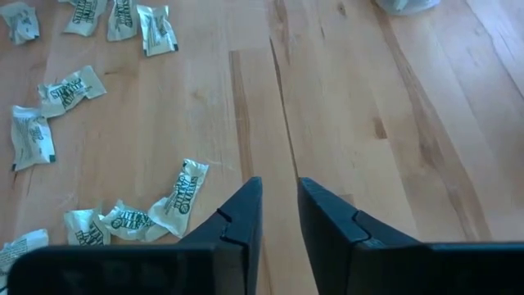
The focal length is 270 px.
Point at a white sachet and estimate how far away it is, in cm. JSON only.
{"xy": [169, 211], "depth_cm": 19.8}
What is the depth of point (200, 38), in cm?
27.0
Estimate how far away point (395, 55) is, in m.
0.267
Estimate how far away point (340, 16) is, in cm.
28.4
